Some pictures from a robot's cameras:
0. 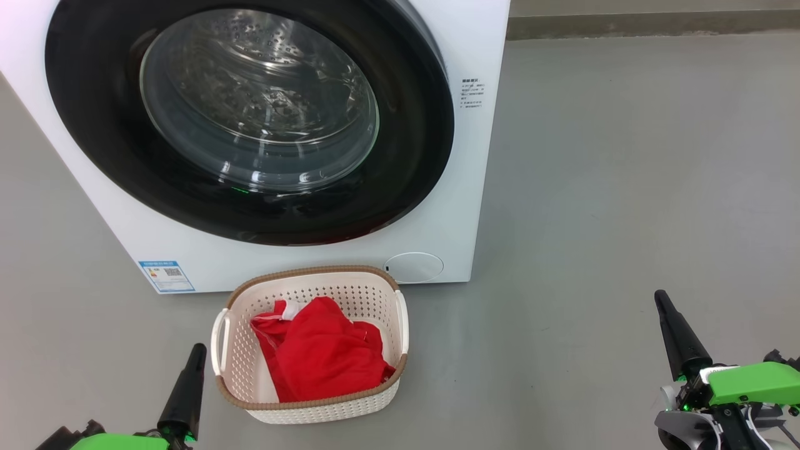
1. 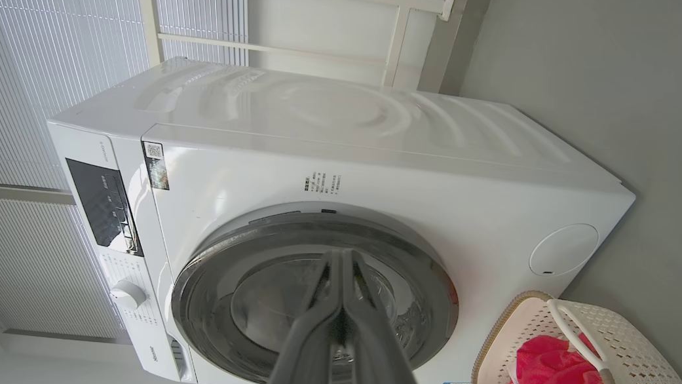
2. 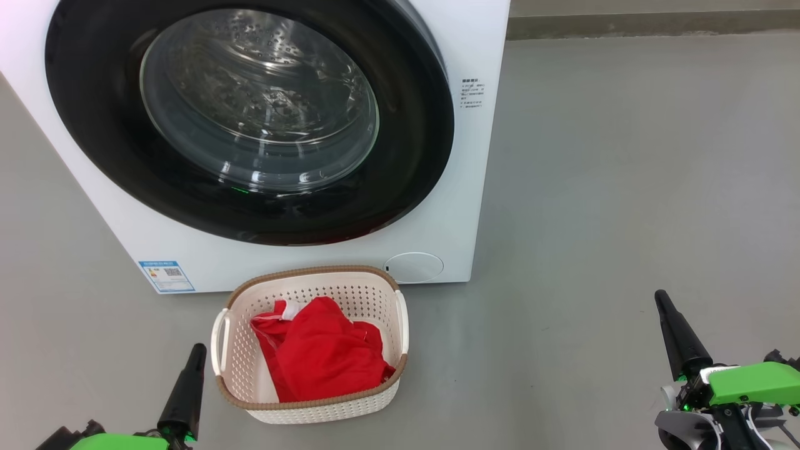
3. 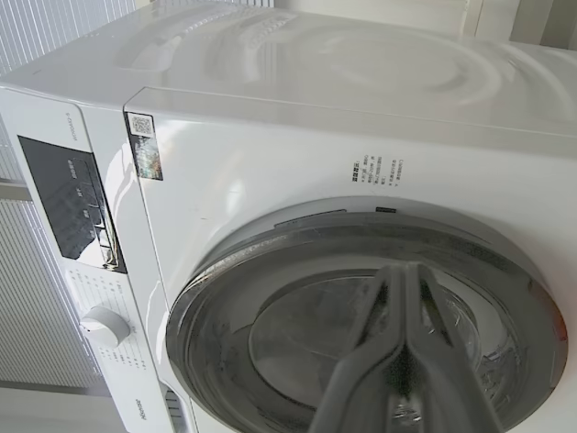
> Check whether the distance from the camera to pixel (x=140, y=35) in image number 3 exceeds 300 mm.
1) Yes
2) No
1) Yes
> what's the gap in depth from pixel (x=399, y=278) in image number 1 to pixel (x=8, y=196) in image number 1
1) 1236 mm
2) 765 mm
2) 765 mm
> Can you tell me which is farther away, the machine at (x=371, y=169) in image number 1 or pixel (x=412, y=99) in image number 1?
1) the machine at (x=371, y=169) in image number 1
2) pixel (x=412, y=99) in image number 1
2) pixel (x=412, y=99) in image number 1
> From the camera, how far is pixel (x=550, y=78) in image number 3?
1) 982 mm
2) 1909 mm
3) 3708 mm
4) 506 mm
4) 506 mm
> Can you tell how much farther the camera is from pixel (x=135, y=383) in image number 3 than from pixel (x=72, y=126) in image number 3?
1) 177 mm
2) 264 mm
1) 177 mm
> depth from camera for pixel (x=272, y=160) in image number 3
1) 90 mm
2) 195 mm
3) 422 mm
3) 422 mm
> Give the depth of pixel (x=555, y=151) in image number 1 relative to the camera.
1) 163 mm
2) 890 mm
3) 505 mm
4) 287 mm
3) 505 mm
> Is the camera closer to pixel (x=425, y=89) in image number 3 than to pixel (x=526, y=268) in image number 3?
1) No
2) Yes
1) No
